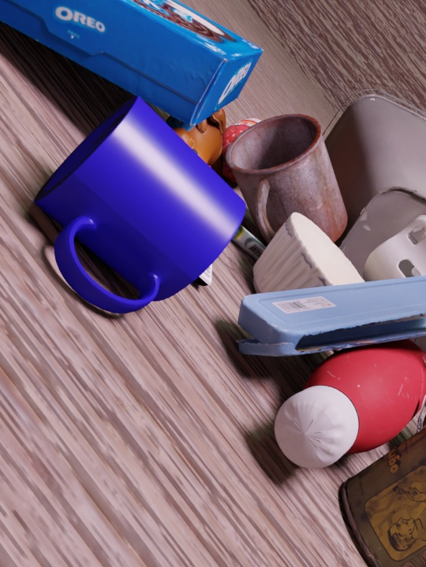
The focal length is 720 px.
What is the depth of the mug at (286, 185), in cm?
66.4
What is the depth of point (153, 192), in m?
0.356
